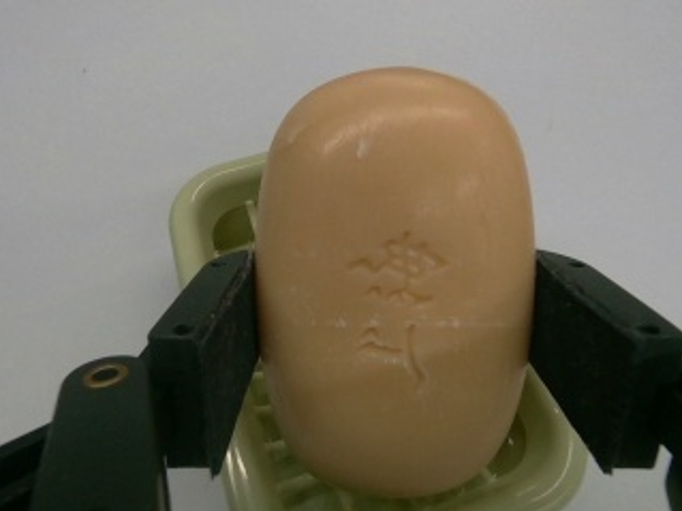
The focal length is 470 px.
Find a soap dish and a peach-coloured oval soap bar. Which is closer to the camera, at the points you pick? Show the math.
Soap dish: at (529, 482), depth ≈ 10.4 cm
Peach-coloured oval soap bar: at (396, 229), depth ≈ 8.1 cm
Depths: 8.1 < 10.4
Closer: peach-coloured oval soap bar
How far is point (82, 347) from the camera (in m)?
0.15
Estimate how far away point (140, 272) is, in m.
0.17
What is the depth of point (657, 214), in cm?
17.6
